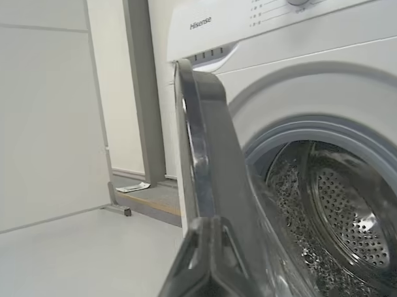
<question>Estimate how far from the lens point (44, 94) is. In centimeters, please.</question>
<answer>Point (44, 94) sits about 183.2 cm away.</answer>
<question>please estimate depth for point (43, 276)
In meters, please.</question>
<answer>Point (43, 276) sits about 1.402 m away.</answer>
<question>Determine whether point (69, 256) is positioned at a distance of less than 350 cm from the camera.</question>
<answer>Yes.</answer>
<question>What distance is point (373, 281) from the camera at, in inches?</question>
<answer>Its depth is about 15.1 in.</answer>
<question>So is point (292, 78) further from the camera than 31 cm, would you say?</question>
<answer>Yes.</answer>
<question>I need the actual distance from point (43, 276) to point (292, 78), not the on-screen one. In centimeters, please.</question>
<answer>Around 143.4 cm.</answer>
